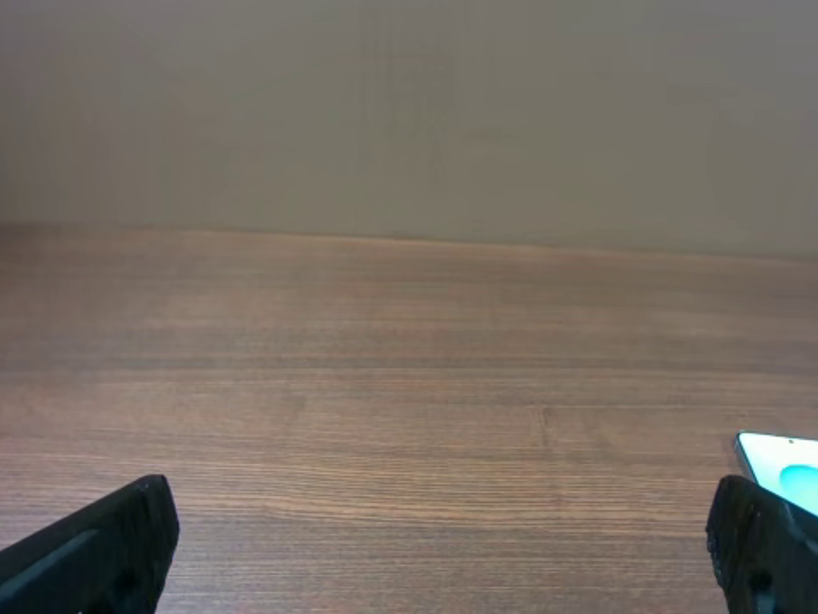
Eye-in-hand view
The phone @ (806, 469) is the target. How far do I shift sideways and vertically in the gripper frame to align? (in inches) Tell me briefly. Shift 8.6 in right and 6.5 in down.
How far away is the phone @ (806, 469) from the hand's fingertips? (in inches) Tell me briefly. That's about 13.1 in.
